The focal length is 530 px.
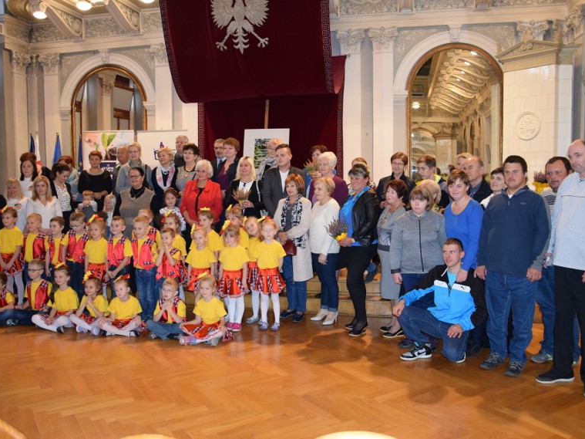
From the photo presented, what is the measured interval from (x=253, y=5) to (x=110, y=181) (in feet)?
9.89

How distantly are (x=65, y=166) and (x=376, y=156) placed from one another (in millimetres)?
4980

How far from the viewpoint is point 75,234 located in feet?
18.7

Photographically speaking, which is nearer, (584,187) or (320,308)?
(584,187)

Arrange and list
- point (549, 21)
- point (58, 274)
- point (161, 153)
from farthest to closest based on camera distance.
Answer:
point (549, 21), point (161, 153), point (58, 274)

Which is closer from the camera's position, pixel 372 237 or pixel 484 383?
pixel 484 383

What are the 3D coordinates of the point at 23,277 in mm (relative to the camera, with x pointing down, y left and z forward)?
(660, 3071, 6045)

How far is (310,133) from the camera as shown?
883 centimetres

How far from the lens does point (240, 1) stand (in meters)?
7.17

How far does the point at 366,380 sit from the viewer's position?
3.80 m

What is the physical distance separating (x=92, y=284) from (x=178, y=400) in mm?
2137

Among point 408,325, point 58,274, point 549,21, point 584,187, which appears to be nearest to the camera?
point 584,187

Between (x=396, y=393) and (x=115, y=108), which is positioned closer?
(x=396, y=393)

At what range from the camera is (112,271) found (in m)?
5.42

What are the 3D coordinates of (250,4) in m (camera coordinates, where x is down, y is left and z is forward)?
(-2.89, 0.56, 7.14)

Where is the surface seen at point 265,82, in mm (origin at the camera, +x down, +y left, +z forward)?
(-1988, 394, 7751)

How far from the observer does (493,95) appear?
1033cm

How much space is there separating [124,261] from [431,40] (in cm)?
636

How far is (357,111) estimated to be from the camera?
908 centimetres

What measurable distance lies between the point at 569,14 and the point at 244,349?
24.3 feet

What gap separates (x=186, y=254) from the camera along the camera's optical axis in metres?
5.45

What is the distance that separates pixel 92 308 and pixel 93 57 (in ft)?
23.0

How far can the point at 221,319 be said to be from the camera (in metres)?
4.87
